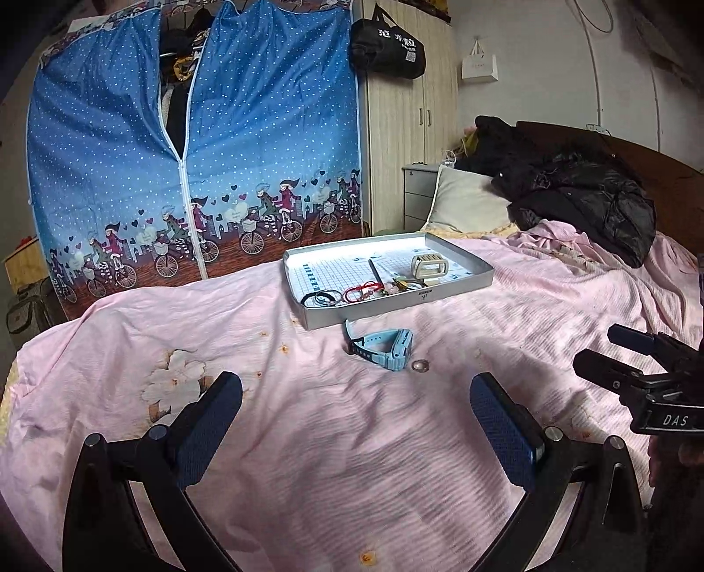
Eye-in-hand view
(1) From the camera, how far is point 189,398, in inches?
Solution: 9.6 inches.
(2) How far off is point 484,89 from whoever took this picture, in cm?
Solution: 110.8 centimetres.
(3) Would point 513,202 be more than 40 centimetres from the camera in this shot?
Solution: Yep.
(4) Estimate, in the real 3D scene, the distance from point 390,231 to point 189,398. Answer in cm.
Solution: 128.4 centimetres.
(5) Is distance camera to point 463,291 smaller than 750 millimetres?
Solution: Yep.
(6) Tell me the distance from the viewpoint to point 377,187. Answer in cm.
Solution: 128.9 centimetres.
